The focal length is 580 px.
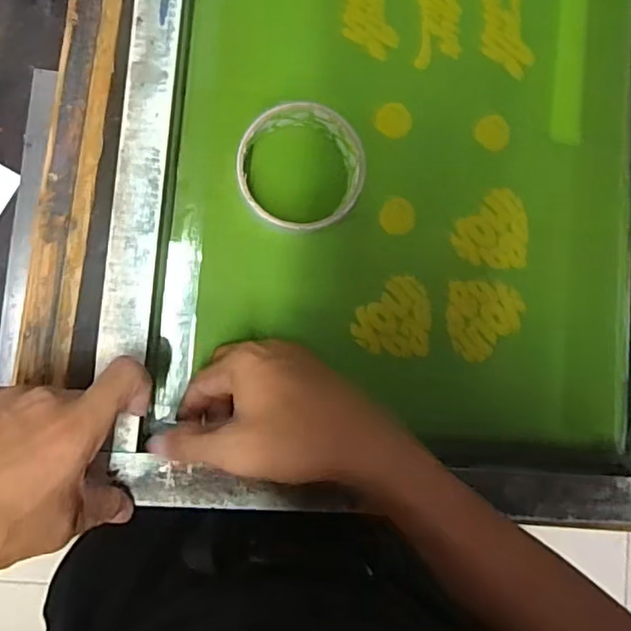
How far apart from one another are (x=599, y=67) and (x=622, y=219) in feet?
0.39

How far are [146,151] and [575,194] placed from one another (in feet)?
1.02

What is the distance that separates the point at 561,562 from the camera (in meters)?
0.34

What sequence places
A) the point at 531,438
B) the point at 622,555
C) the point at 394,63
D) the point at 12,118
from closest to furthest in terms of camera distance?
1. the point at 394,63
2. the point at 531,438
3. the point at 12,118
4. the point at 622,555

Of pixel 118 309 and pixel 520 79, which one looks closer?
pixel 118 309

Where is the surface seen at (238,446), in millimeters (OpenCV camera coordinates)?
(-41, 65, 315)

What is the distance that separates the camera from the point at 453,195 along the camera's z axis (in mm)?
426

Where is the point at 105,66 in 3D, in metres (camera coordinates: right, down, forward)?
(-0.150, -0.181, 0.389)

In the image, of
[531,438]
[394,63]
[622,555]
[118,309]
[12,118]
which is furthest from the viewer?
[622,555]

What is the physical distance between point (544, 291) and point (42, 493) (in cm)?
35.2

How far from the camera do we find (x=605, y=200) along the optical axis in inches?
17.18

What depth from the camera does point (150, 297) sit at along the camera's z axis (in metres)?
0.36

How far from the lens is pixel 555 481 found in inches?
15.74

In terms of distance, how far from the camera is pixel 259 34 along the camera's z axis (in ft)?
1.32

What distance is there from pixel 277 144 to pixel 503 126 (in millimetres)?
171

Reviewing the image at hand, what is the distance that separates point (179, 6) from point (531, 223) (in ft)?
0.96

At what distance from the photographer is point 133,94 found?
35.1 cm

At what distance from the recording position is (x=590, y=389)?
1.453 ft

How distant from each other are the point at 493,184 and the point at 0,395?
0.35 metres

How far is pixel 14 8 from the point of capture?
521 mm

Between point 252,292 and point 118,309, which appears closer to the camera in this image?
point 118,309

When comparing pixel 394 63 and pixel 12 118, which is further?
pixel 12 118

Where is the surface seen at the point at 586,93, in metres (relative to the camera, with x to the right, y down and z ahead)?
(0.209, -0.176, 0.435)
